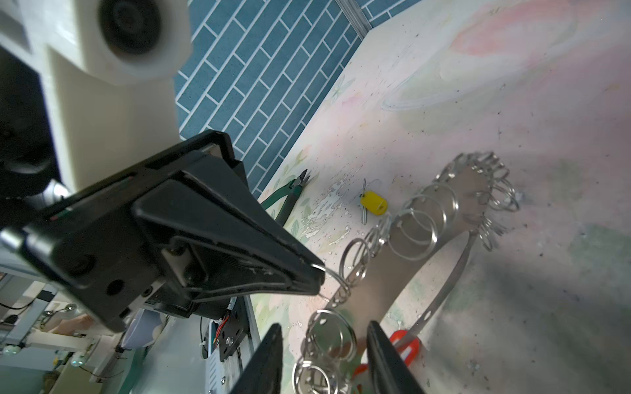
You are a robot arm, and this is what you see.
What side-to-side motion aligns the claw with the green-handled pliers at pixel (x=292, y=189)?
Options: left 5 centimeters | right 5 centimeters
left 5 centimeters
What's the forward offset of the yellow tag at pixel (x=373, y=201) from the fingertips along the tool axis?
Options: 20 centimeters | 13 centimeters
20 centimeters
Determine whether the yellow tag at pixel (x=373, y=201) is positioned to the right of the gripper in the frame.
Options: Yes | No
Yes
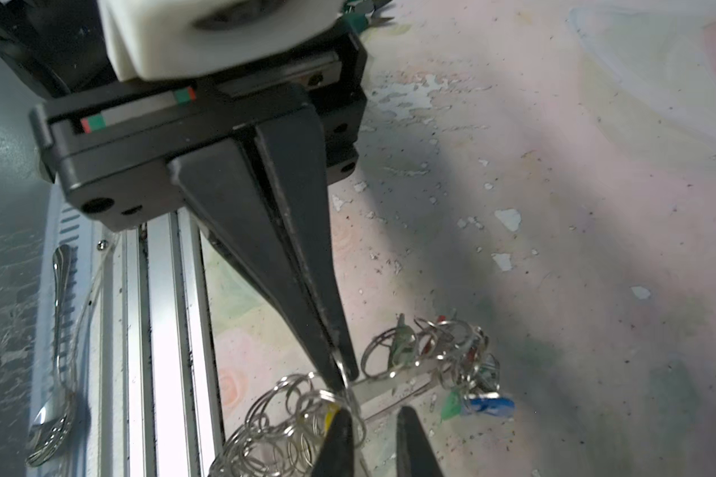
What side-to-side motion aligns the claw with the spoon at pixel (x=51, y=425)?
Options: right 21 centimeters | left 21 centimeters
left 21 centimeters
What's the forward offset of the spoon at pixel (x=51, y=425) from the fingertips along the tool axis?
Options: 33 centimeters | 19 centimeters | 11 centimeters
11 centimeters
